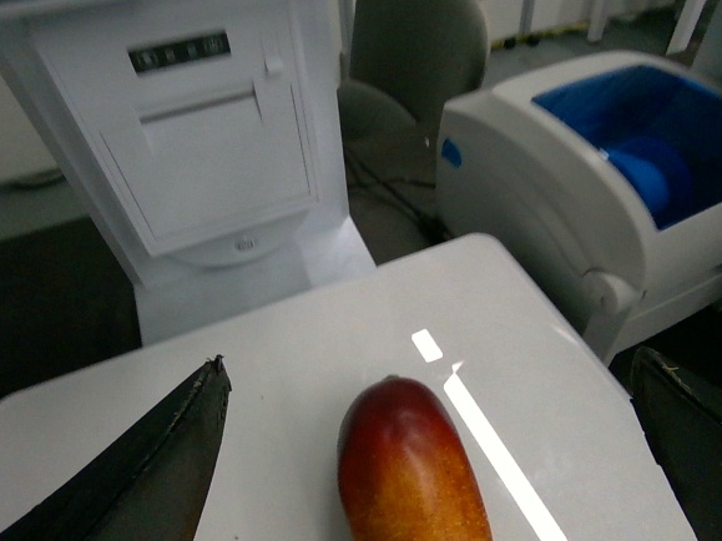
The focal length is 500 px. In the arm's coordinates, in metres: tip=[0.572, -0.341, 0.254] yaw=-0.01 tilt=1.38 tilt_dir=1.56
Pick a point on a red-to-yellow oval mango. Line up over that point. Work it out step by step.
Red-to-yellow oval mango: at (410, 468)
Where the gripper would land: below the picture
Error right in the picture ≈ 0.000 m
Error up in the picture ≈ 0.035 m
Picture right, in the arm's axes = (cos(yaw), sin(yaw)) = (cos(-0.01), sin(-0.01)) = (1.000, -0.010)
Picture up, in the arm's axes = (-sin(yaw), cos(yaw)) = (0.010, 1.000)
Move = error right · picture right + error up · picture up = 0.000 · (1.000, -0.010) + 0.035 · (0.010, 1.000) = (0.000, 0.035) m
New position = tip + move = (0.572, -0.341) + (0.000, 0.035) = (0.572, -0.306) m
Distance to move = √(0.000² + 0.035²) = 0.035 m
Lined up before moving (within 0.02 m)? 0.035 ≥ 0.02, so no
